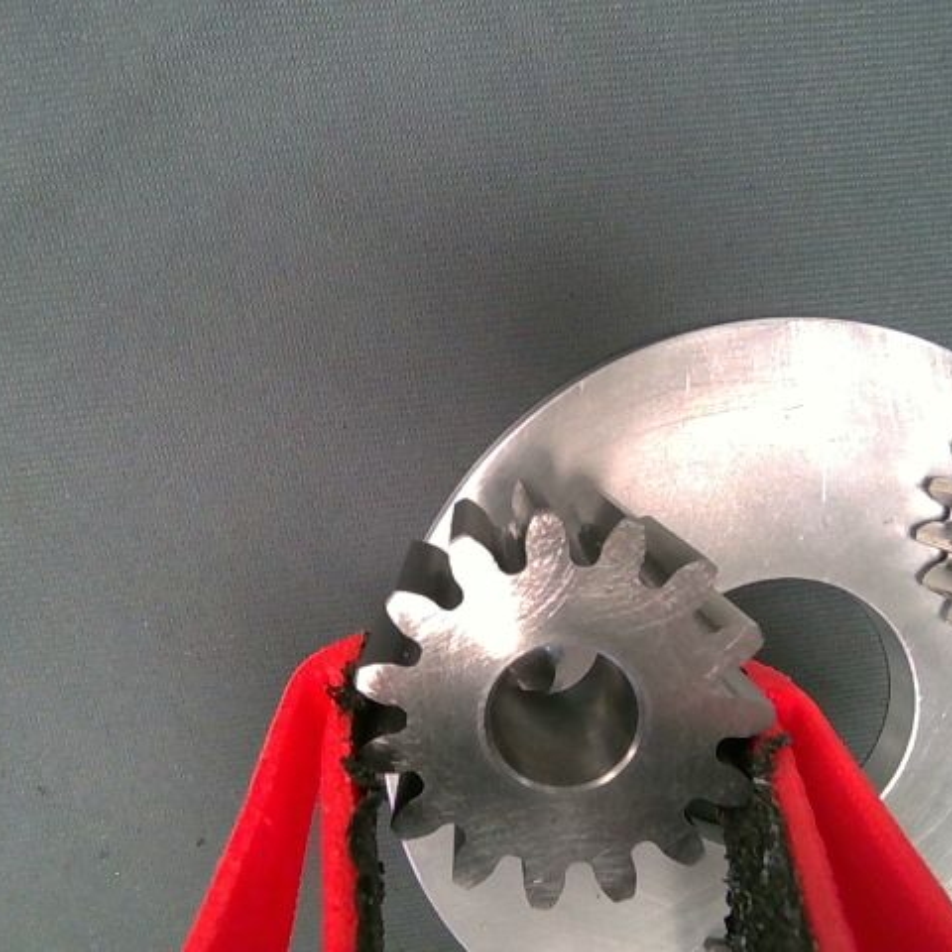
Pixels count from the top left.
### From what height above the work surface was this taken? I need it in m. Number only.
0.125

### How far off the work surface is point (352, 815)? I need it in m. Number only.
0.055

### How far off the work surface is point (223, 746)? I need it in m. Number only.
0.000

